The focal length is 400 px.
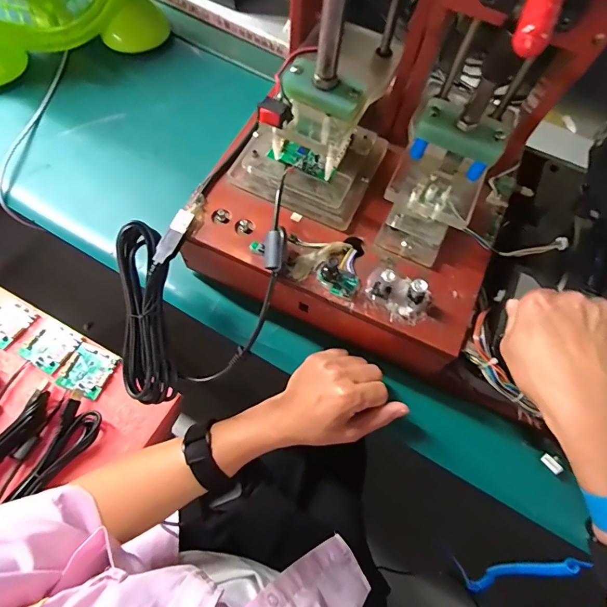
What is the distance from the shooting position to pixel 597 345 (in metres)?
0.24

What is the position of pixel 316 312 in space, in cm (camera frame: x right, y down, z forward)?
(1.2, 0.8, 35.6)

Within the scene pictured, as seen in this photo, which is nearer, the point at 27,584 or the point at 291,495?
the point at 27,584

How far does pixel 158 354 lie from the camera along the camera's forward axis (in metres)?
0.32

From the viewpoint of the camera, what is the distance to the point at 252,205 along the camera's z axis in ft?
1.13

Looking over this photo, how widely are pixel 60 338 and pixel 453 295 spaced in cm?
49.1

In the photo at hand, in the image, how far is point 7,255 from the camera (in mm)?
1153

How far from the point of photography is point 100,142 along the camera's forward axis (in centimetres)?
46.3

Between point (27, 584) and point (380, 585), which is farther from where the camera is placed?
point (380, 585)

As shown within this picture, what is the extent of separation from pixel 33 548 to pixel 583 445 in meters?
0.35

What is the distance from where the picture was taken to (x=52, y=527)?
28.9 cm

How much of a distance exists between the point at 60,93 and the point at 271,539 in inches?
24.01

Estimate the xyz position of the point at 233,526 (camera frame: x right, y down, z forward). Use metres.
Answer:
(-0.086, 0.273, 0.489)

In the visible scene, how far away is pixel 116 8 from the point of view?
0.48 m

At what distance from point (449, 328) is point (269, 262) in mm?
148

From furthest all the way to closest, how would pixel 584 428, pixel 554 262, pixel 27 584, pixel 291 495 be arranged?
1. pixel 291 495
2. pixel 554 262
3. pixel 27 584
4. pixel 584 428

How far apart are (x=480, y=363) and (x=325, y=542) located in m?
0.35

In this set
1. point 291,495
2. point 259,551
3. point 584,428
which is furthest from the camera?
point 291,495

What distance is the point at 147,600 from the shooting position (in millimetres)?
258

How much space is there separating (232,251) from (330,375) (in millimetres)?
129

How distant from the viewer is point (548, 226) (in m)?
0.36

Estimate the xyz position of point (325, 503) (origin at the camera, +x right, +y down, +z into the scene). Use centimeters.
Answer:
(3.3, 30.1, 60.2)

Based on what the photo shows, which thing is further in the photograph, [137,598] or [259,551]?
[259,551]
